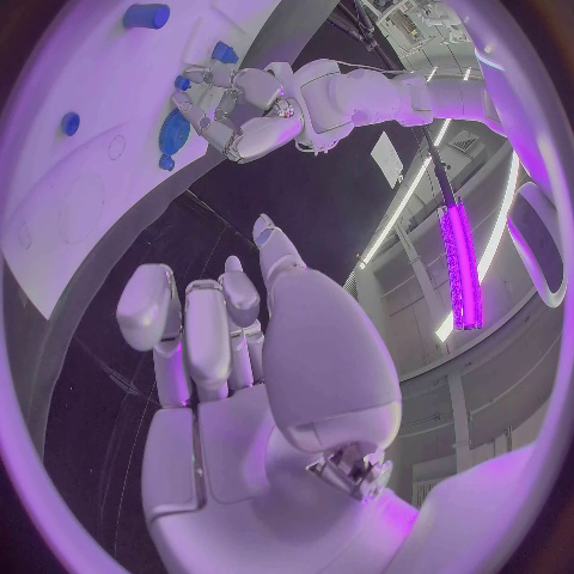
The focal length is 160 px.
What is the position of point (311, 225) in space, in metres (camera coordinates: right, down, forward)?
(0.210, -0.340, 1.090)

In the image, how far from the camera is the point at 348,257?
1248 millimetres

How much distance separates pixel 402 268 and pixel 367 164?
227.4 cm

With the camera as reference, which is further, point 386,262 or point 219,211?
point 386,262

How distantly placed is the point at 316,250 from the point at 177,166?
1034 millimetres

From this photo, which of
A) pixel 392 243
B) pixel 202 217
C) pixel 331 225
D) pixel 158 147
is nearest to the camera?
pixel 158 147

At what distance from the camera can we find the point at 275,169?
35.75 inches

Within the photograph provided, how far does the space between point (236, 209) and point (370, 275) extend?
271.0cm

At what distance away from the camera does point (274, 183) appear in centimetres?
94.2

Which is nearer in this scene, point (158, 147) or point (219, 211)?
point (158, 147)

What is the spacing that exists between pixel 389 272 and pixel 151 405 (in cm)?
350.8

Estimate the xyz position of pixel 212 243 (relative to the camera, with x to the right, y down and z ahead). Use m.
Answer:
(-0.398, -0.197, 0.867)

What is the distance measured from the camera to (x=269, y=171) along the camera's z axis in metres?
0.91

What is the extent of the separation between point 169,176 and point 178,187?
0.222 feet

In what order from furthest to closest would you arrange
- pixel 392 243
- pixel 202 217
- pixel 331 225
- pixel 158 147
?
pixel 392 243, pixel 331 225, pixel 202 217, pixel 158 147

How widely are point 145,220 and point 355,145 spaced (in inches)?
48.16

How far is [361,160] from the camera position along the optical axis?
3.072 ft

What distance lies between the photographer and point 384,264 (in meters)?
2.82

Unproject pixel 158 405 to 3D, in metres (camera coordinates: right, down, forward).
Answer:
(-0.531, 0.415, 0.501)

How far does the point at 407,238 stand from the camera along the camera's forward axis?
2161 mm

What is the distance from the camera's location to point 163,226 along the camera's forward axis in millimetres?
674

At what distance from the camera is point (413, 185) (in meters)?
1.77

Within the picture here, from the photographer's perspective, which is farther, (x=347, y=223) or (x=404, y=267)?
(x=404, y=267)
